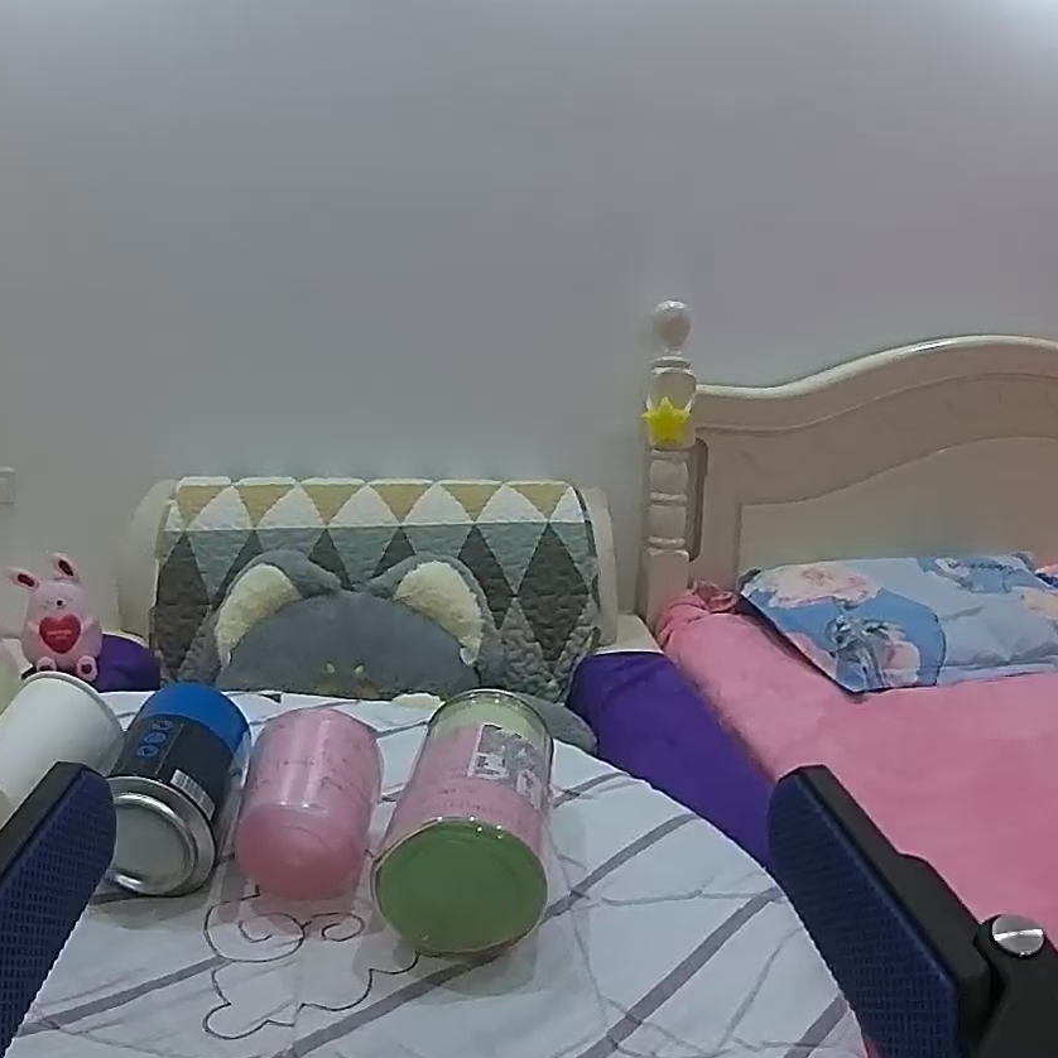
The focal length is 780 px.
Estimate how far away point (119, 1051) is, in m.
0.208
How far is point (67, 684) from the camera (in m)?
0.367
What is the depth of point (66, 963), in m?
0.247
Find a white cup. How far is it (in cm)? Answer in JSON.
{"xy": [56, 721], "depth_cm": 34.5}
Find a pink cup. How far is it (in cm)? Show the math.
Location: (315, 766)
Endpoints: (245, 789), (371, 816)
Span in the image = √((371 - 245)² + (816 - 789)²) = 129 px
True span ≈ 5.4 cm
Depth = focal length × true span / span in the image = 780 × 5.4 / 129 = 32.7 cm
